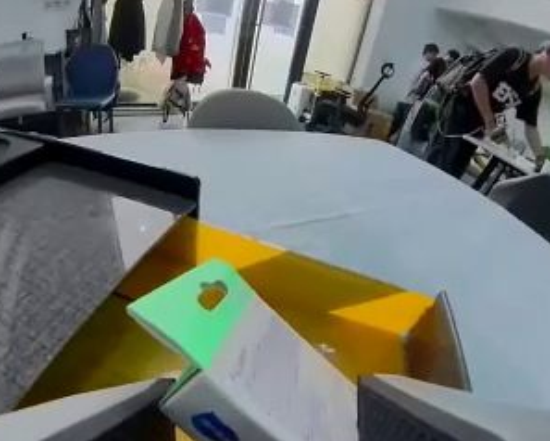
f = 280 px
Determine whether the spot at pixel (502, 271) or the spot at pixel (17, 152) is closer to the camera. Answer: spot at pixel (17, 152)
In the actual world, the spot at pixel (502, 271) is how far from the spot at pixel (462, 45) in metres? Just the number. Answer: 5.747
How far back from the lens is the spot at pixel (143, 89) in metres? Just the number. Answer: 2.942
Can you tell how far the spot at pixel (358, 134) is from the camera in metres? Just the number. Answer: 3.532
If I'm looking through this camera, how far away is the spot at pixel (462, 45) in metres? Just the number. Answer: 4.041
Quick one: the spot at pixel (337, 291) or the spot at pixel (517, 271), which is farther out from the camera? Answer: spot at pixel (517, 271)
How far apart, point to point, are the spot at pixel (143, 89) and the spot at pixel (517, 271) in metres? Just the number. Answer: 3.590
